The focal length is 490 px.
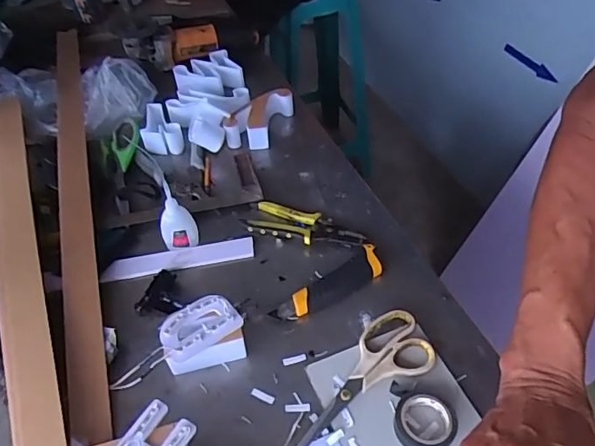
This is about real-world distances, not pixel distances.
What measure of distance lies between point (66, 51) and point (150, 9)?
0.740ft

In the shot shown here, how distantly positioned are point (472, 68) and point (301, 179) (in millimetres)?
1181

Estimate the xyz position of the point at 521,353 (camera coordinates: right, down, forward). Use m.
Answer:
(0.162, 0.095, 0.354)

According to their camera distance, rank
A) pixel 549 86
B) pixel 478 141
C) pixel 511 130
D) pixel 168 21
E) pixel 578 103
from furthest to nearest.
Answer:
1. pixel 478 141
2. pixel 511 130
3. pixel 549 86
4. pixel 168 21
5. pixel 578 103

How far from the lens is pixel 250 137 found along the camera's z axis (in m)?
0.782

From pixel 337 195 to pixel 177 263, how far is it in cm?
24.8

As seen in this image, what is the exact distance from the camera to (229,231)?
2.188ft

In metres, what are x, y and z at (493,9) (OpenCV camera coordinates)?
(0.607, -0.659, 1.517)

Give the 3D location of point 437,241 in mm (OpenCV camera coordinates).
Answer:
(464, 62, 1626)

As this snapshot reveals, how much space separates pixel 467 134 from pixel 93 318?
156.8 cm

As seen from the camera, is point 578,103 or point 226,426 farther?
point 226,426

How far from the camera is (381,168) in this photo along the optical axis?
69.04 inches

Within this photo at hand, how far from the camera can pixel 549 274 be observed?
1.210 ft

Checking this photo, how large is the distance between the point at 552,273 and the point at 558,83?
1258 mm

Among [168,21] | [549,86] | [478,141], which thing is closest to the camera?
[168,21]

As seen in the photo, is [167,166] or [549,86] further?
[549,86]

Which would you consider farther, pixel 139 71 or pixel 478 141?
pixel 478 141

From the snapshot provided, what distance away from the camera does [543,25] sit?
1.422 metres

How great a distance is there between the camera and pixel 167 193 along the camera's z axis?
600 mm

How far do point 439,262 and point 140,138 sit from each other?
111.2cm

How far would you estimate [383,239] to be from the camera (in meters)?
0.654

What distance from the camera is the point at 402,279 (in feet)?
2.019

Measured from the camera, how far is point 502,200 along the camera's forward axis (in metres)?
1.330
